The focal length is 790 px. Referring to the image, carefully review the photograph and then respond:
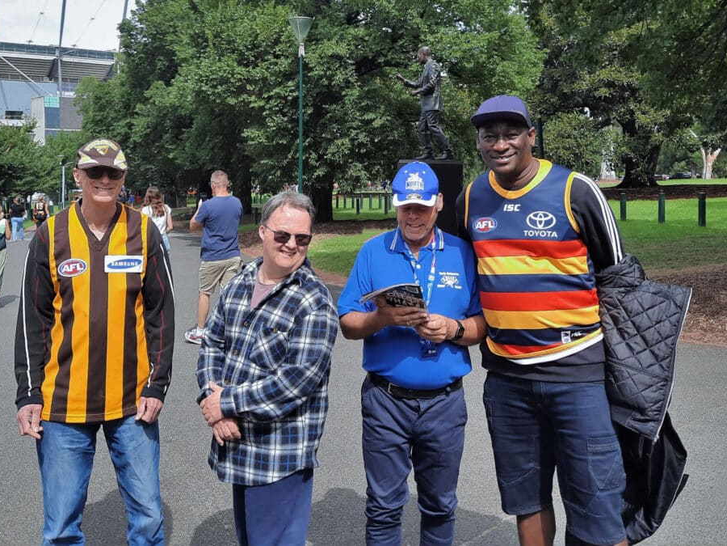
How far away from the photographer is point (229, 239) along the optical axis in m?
9.44

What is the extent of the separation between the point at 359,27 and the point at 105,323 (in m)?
25.3

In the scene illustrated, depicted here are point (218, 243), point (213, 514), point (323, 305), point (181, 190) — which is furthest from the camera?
point (181, 190)

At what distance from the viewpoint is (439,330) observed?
9.58 feet

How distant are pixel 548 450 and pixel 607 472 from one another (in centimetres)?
26

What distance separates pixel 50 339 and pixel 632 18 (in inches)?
393

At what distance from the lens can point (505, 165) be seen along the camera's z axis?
288 centimetres

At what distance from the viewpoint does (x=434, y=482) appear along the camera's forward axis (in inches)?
122

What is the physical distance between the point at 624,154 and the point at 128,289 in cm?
3989

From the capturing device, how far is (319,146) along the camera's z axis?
2648cm

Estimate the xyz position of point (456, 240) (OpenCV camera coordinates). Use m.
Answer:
(0.36, -0.13, 3.10)

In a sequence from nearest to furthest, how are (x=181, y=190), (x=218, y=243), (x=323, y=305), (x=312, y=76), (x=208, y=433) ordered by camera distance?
(x=323, y=305), (x=208, y=433), (x=218, y=243), (x=312, y=76), (x=181, y=190)

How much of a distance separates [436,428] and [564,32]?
1048cm

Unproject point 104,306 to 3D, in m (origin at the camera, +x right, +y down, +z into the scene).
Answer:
(-0.97, 0.13, 2.96)

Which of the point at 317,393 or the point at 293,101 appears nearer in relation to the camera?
the point at 317,393

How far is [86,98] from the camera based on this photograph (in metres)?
57.0

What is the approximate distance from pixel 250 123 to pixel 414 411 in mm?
25682

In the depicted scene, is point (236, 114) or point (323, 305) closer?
point (323, 305)

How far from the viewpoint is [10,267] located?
1972 centimetres

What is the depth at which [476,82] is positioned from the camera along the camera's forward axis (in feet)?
87.6

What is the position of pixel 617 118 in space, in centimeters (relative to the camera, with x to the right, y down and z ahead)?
(1270, -772, 3987)

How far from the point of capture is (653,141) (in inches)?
1508

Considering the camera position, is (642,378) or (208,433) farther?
(208,433)
